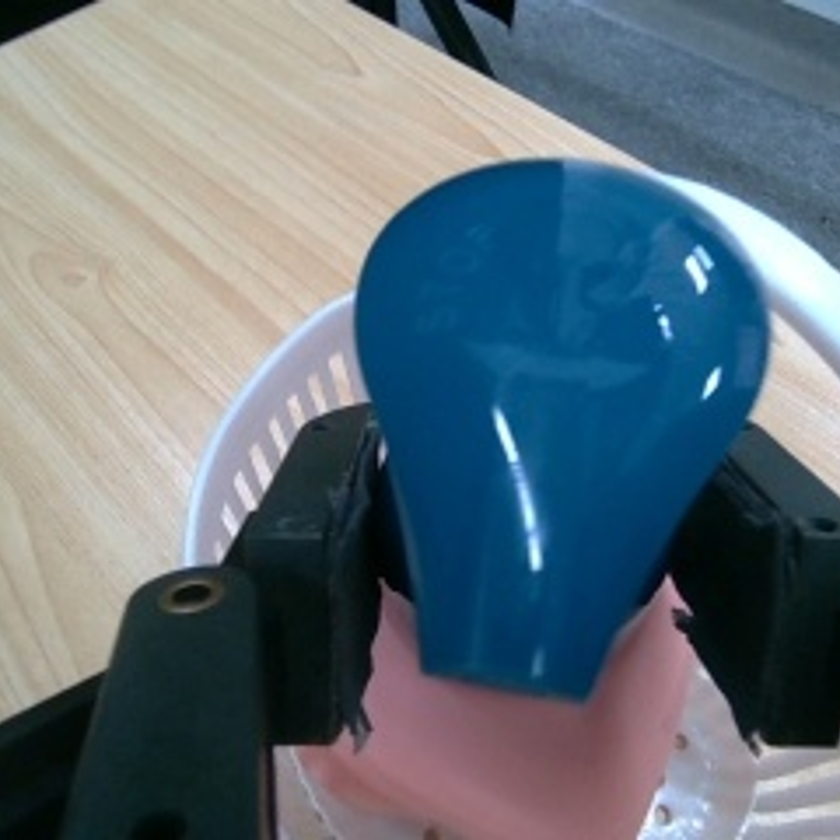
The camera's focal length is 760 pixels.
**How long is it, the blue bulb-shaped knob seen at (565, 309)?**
2.2 in.

